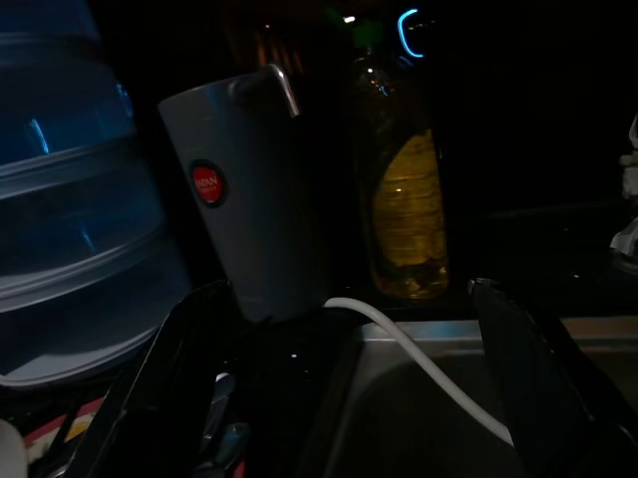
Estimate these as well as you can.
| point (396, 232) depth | 0.405 m. |
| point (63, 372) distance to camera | 0.401 m. |
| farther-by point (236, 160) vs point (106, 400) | 0.292 m. |
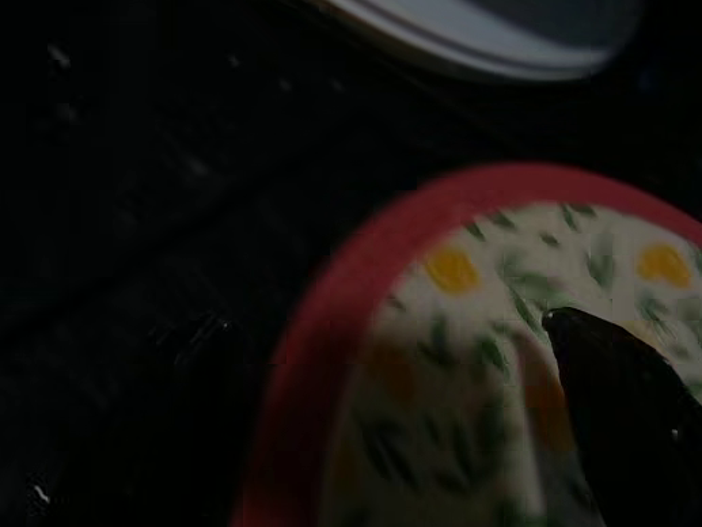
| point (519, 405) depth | 0.122 m. |
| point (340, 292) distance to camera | 0.125 m. |
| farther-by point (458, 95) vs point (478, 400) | 0.081 m. |
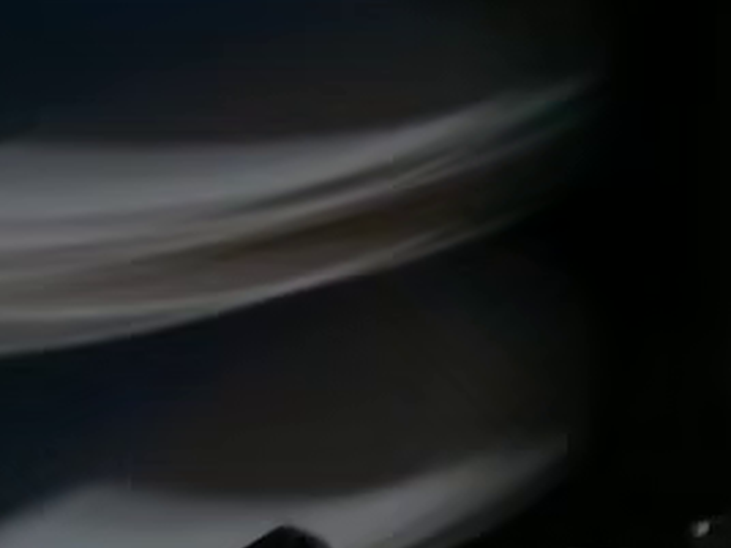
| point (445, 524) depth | 0.295 m. |
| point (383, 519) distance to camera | 0.289 m. |
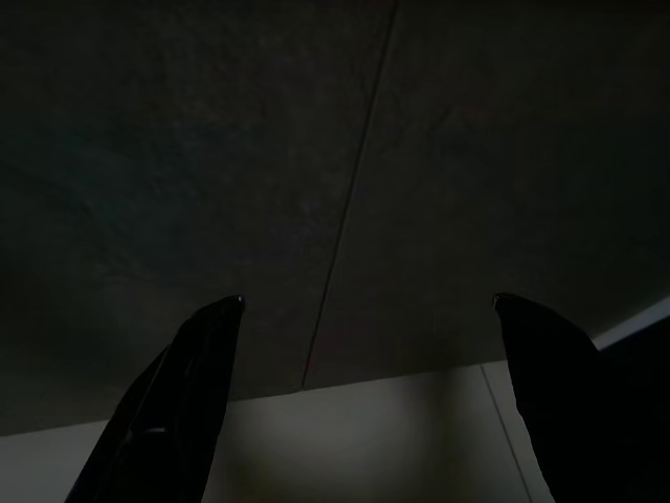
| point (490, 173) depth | 0.319 m. |
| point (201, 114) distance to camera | 0.232 m. |
